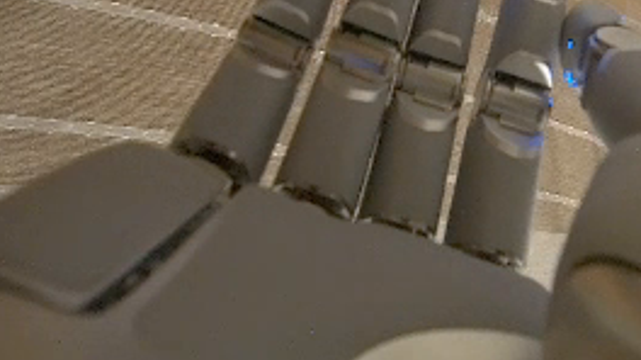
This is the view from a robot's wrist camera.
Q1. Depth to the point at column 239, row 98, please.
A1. Estimated at 10.4 centimeters.

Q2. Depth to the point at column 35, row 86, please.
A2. Estimated at 54.9 centimeters.

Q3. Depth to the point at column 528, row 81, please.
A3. Estimated at 10.5 centimeters.

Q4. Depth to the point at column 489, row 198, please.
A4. Estimated at 10.3 centimeters.

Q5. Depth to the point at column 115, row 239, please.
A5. Estimated at 7.3 centimeters.

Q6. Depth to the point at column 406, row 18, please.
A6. Estimated at 11.1 centimeters.

